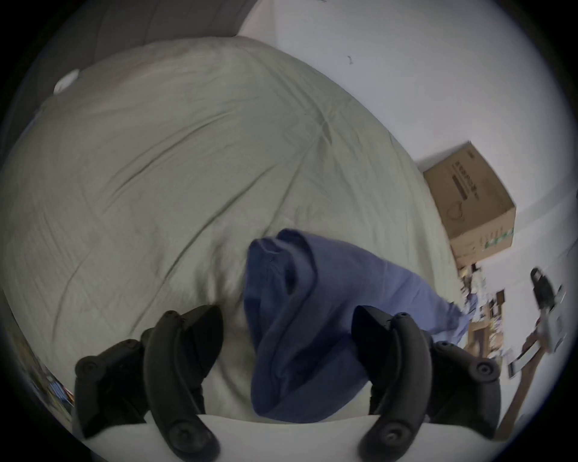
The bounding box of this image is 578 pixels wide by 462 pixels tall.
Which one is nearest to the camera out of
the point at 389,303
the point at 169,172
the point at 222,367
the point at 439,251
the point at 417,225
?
the point at 222,367

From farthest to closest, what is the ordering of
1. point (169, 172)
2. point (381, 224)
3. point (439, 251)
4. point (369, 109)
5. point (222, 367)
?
point (369, 109), point (439, 251), point (381, 224), point (169, 172), point (222, 367)

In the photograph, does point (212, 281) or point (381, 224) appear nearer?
point (212, 281)

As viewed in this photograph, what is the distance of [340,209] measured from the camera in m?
0.201

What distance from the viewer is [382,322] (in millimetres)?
73

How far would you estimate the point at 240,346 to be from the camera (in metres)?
0.094

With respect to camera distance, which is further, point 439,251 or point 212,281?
point 439,251

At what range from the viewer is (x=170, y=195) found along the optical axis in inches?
4.26

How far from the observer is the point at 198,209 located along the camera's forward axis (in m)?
0.116

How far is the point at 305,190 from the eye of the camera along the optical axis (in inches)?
7.14

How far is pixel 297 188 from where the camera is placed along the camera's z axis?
17.7 cm

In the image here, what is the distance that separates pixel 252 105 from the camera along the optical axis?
0.654 ft

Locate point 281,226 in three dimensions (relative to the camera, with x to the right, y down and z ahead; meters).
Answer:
(-0.007, -0.005, 0.147)

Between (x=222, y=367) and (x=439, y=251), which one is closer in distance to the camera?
(x=222, y=367)

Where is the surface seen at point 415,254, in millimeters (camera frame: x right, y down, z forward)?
(264, 48, 293)

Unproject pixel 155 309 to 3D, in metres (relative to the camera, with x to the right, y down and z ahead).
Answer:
(-0.082, 0.048, 0.077)

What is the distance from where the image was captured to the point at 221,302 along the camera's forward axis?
10.0 centimetres

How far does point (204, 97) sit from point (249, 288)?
0.236m

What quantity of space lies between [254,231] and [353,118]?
521mm

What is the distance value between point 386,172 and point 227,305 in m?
0.439

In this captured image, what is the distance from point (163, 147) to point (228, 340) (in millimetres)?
167

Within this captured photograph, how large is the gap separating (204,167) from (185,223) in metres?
0.055

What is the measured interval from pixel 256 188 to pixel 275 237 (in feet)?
0.161
